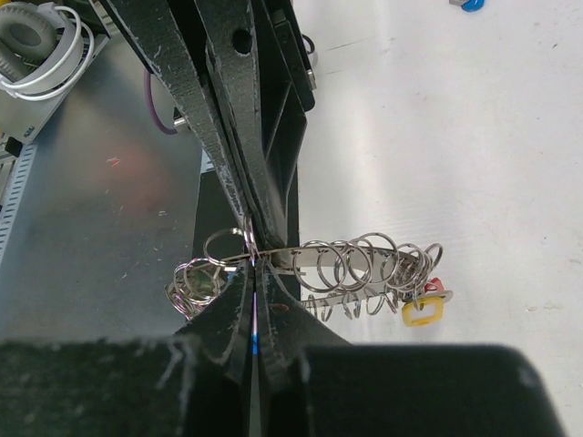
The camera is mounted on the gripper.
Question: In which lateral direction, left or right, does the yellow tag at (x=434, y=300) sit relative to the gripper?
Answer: Right.

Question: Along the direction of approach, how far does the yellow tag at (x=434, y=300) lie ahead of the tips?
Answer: 3.0 inches.

